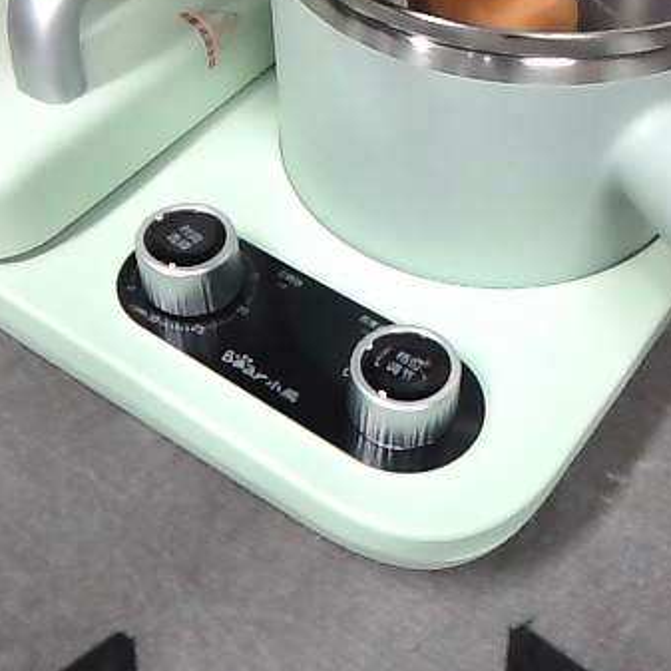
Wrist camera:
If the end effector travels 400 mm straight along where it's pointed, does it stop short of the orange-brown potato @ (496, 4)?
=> No
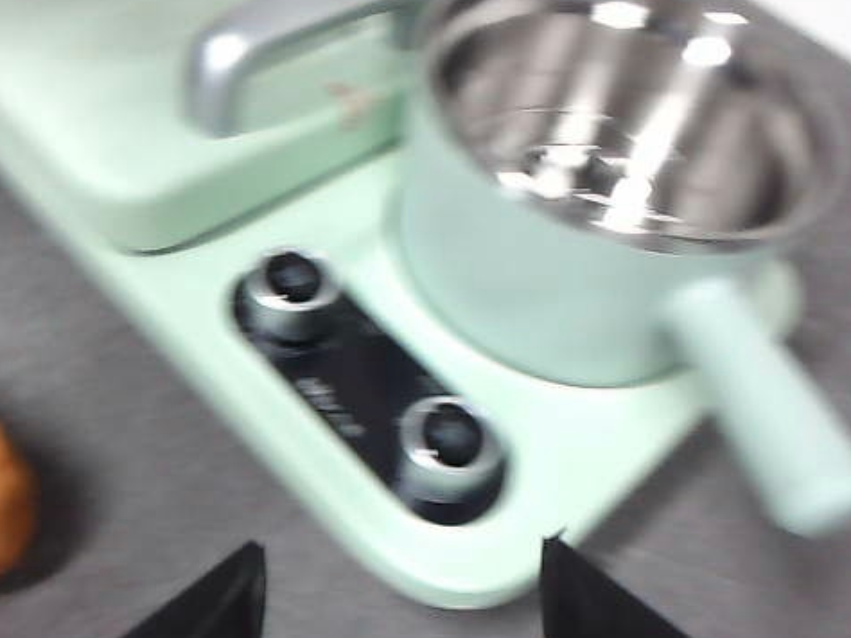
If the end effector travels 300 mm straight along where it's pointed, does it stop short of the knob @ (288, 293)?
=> No
